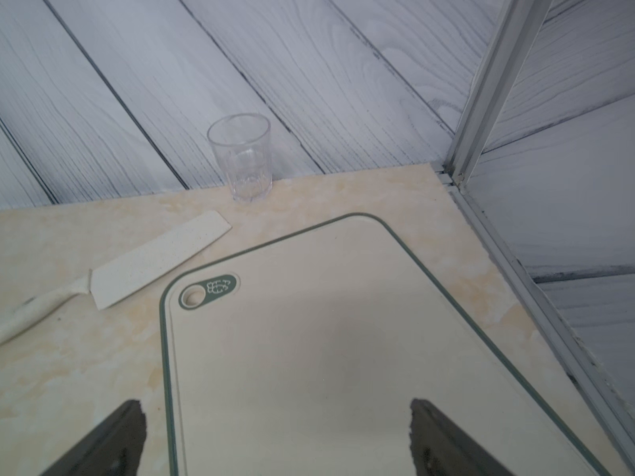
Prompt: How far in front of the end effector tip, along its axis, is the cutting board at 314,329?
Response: around 133 mm

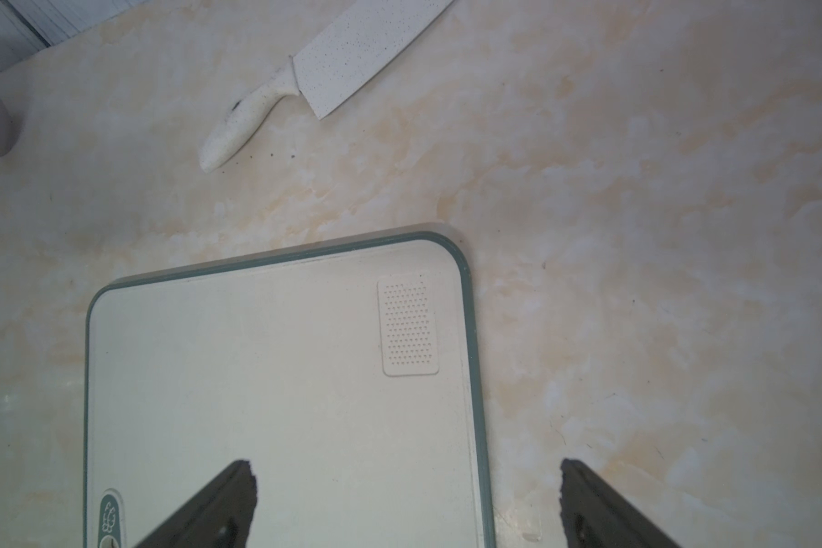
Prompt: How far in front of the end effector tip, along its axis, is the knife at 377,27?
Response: around 267 mm

